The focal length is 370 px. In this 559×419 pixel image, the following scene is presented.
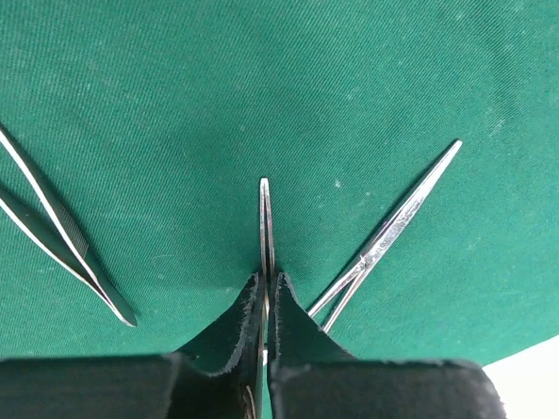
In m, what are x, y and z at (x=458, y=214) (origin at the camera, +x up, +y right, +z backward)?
(-0.002, 0.069, -0.138)

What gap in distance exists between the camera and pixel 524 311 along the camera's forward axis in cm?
19.7

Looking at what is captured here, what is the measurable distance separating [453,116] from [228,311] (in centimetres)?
8.8

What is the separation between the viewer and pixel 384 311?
17.6 centimetres

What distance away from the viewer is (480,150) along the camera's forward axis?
11.9cm

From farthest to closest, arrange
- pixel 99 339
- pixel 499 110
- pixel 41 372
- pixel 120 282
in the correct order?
pixel 99 339 → pixel 120 282 → pixel 499 110 → pixel 41 372

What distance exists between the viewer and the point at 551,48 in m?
0.10

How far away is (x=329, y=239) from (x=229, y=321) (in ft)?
0.19

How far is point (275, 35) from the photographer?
0.290ft

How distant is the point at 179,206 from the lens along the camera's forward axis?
0.386 ft

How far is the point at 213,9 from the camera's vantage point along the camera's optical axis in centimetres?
8.3

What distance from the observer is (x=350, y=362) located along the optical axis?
0.108 ft

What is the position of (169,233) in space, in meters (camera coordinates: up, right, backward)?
(-0.008, -0.037, -0.124)

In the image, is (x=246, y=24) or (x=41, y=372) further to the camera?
(x=246, y=24)

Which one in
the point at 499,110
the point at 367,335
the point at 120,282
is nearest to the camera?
the point at 499,110

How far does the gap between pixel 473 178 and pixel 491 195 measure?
0.01 m

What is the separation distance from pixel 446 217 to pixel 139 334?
0.447 ft

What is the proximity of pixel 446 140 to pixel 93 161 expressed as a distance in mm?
106

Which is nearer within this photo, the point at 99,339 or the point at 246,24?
the point at 246,24

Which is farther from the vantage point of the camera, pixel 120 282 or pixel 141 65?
pixel 120 282

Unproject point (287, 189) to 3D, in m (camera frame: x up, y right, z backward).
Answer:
(0.006, 0.003, -0.119)

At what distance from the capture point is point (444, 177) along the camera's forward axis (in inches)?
4.92

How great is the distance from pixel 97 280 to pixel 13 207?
35 mm
